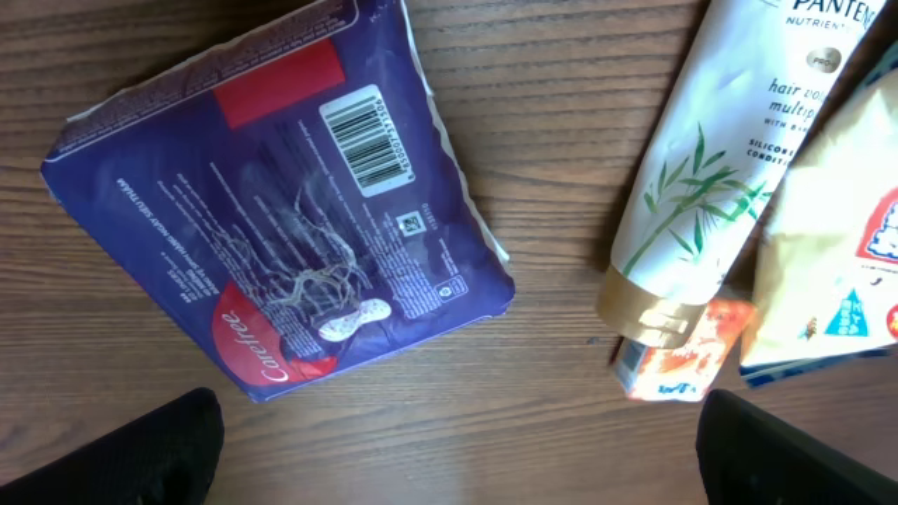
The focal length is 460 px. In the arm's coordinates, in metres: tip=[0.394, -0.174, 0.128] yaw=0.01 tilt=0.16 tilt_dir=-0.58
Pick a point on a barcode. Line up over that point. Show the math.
Barcode: pixel (357, 114)
Spot straight below the gripper: (420, 238)
Error right in the image: about -0.018 m
Error up in the image: about 0.043 m
Image right, in the arm's axes = (cos(yaw), sin(yaw)) = (cos(0.01), sin(0.01)) = (1.000, 0.010)
Image up, in the arm's axes = (-sin(yaw), cos(yaw)) = (-0.010, 1.000)
Move = error right * image right + error up * image up = -0.018 * (1.000, 0.010) + 0.043 * (-0.010, 1.000) = (-0.018, 0.043) m
New position = tip + move = (0.394, -0.174) + (-0.018, 0.043) = (0.376, -0.131) m
Length of the move = sqrt((-0.018)^2 + 0.043^2) = 0.047 m
Lined up before the move (within 0.02 m)? 0.047 >= 0.02, so no
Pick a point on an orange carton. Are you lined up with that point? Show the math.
Orange carton: pixel (662, 373)
Spot straight below the gripper: (420, 238)
Error right in the image: about 0.141 m
Error up in the image: about -0.116 m
Image right, in the arm's axes = (cos(yaw), sin(yaw)) = (cos(0.01), sin(0.01)) = (1.000, 0.010)
Image up, in the arm's axes = (-sin(yaw), cos(yaw)) = (-0.010, 1.000)
Move = error right * image right + error up * image up = 0.141 * (1.000, 0.010) + (-0.116) * (-0.010, 1.000) = (0.142, -0.115) m
New position = tip + move = (0.394, -0.174) + (0.142, -0.115) = (0.536, -0.289) m
Length of the move = sqrt(0.142^2 + (-0.115)^2) = 0.183 m
Lined up (within 0.02 m)? 0.183 >= 0.02, so no
